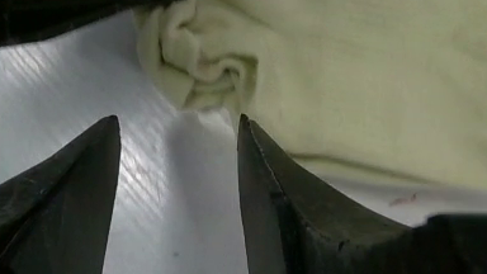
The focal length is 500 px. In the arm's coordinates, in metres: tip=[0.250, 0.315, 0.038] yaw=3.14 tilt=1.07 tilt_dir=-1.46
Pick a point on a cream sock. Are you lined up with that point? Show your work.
Cream sock: pixel (393, 69)
Where the gripper would land if it went straight down: (197, 136)
Gap right in the image ≈ 0.065 m
Gap up in the image ≈ 0.020 m
Image right, in the arm's axes = (cos(yaw), sin(yaw)) = (cos(3.14), sin(3.14)) = (-1.000, 0.002)
Image up, in the arm's axes = (-sin(yaw), cos(yaw)) = (-0.002, -1.000)
Move = gap right × image right + gap up × image up = 0.065 × (-1.000, 0.002) + 0.020 × (-0.002, -1.000) = (-0.065, -0.020) m
Target = tip + move = (0.250, 0.315) + (-0.065, -0.020) = (0.185, 0.295) m
Length of the move = √((-0.065)² + (-0.020)²) = 0.068 m
Lined up (within 0.02 m)? 0.068 ≥ 0.02, so no
